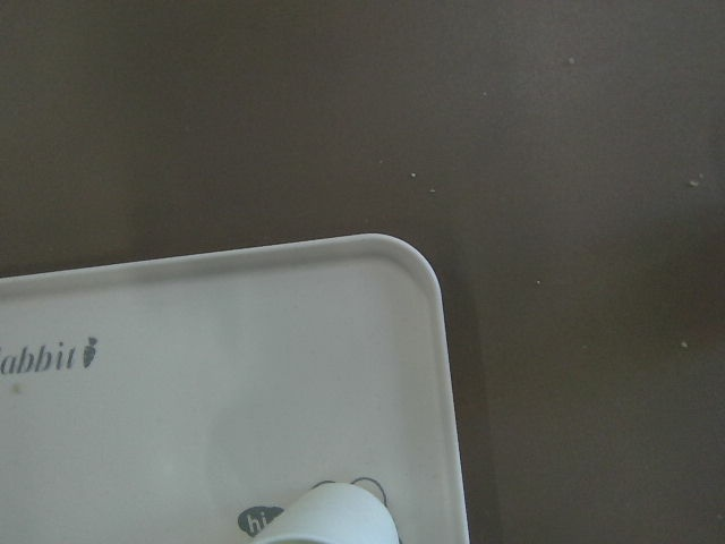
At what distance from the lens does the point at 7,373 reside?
0.972 ft

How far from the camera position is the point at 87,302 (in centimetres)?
29.2

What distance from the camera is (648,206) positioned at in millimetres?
254

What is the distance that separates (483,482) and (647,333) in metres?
0.11

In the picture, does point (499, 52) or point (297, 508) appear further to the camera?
point (499, 52)

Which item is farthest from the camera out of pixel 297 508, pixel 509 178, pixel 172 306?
pixel 172 306

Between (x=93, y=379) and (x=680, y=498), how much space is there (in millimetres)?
305

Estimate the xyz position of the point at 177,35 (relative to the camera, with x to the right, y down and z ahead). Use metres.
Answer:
(-0.104, -0.131, 0.292)

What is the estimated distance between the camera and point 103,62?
0.30 meters

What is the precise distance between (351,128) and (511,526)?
0.22 m

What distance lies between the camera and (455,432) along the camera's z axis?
0.25m

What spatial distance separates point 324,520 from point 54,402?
0.17 meters

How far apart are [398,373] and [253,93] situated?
16.9 cm

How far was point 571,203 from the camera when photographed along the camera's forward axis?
0.26 meters

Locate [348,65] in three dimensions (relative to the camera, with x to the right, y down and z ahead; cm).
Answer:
(-0.8, -10.9, 27.8)

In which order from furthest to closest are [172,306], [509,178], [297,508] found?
[172,306]
[509,178]
[297,508]

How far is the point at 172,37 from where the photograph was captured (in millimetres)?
293

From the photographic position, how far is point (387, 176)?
27.2 cm

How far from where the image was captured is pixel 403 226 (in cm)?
27.0

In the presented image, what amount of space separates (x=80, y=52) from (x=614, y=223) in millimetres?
306

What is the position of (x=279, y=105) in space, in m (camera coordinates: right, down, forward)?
(-0.046, -0.089, 0.282)

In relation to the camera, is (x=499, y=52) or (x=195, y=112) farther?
(x=195, y=112)
